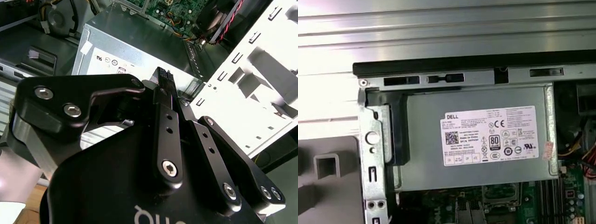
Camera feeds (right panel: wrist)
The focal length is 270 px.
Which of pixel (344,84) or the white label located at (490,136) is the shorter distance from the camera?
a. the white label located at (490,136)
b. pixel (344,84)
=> a
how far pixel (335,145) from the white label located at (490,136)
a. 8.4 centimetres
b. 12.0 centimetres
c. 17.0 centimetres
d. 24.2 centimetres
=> d
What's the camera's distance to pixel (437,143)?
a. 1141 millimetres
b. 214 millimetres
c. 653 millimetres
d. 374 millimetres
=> b
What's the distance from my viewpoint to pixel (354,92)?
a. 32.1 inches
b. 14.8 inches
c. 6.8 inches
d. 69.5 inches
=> b
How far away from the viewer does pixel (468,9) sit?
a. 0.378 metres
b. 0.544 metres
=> a
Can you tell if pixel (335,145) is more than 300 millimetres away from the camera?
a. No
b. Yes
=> b
